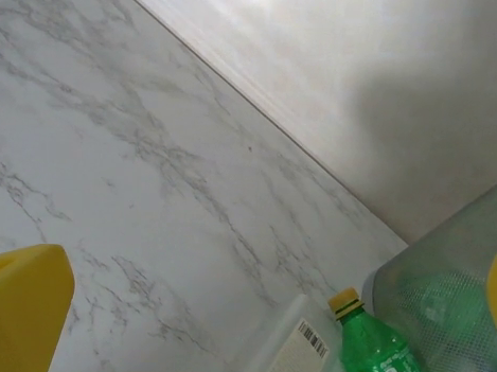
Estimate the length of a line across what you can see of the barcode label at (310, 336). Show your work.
Physical size ≈ 2.8 cm
Opposite edges: (300, 323), (325, 353)
Apparent size = √((325 − 300)² + (353 − 323)²) = 39 px
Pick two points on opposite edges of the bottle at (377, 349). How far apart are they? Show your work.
Physical size ≈ 5.9 cm
Opposite edges: (345, 368), (401, 336)
Apparent size = √((401 − 345)² + (368 − 336)²) = 64 px
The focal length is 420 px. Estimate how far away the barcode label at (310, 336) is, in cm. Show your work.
Depth = focal length × physical size ÷ apparent size = 420 × 2.8 ÷ 39 = 30.2 cm
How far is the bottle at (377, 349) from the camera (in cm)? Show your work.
Depth = focal length × physical size ÷ apparent size = 420 × 5.9 ÷ 64 = 38.7 cm
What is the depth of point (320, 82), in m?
0.567
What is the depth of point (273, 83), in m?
0.583
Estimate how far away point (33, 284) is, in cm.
8.2
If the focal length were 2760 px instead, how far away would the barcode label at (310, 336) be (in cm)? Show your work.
Depth = focal length × physical size ÷ apparent size = 2760 × 2.8 ÷ 39 = 198.2 cm
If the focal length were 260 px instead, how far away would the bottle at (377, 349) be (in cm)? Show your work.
Depth = focal length × physical size ÷ apparent size = 260 × 5.9 ÷ 64 = 24.0 cm
